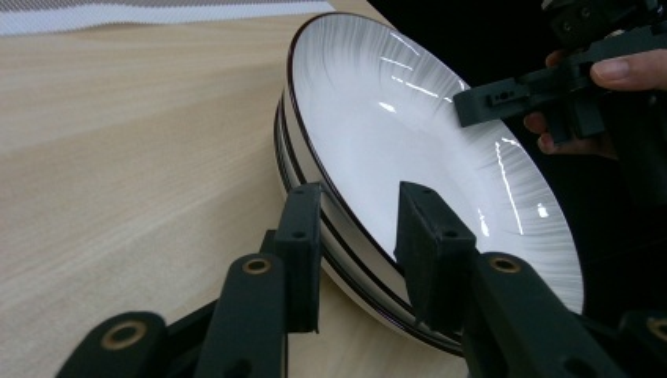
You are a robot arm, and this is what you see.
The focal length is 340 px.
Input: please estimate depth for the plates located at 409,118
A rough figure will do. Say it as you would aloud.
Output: twenty-three centimetres
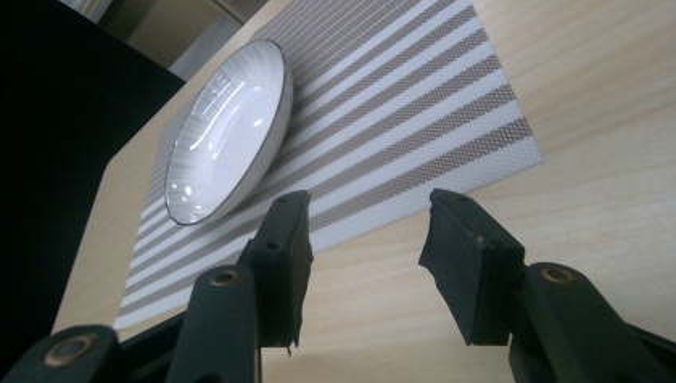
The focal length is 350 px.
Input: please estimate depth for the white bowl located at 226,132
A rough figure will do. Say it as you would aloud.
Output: thirty-seven centimetres
